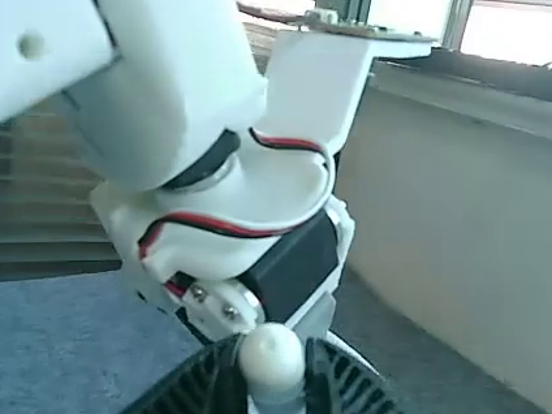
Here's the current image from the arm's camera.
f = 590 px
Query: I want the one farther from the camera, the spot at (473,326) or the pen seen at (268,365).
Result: The spot at (473,326)
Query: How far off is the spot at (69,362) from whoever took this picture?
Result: 48.6 cm
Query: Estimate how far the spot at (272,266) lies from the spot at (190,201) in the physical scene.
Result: 2.9 cm
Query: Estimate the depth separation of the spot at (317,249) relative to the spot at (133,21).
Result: 4.5 cm
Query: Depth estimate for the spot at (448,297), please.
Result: 61.1 cm
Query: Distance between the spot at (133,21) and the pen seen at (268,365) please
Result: 7.2 cm
